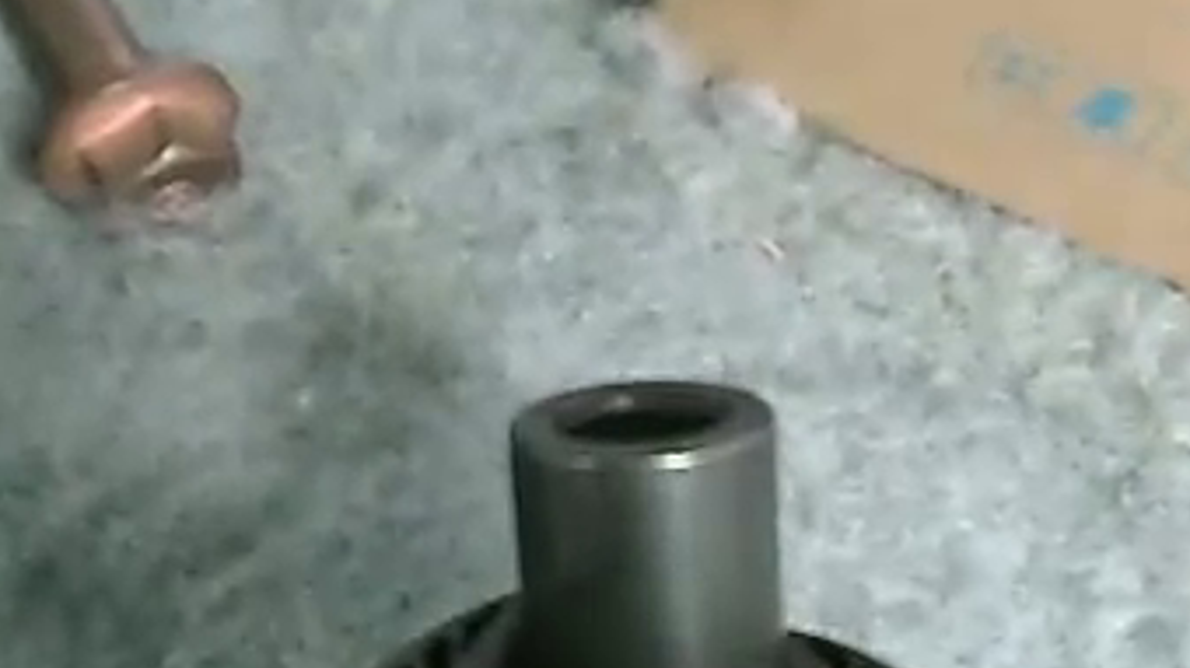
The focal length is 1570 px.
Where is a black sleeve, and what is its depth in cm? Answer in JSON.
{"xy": [645, 512], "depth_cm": 10.8}
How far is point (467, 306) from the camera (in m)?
0.16
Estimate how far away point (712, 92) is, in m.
0.18
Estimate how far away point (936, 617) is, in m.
0.16
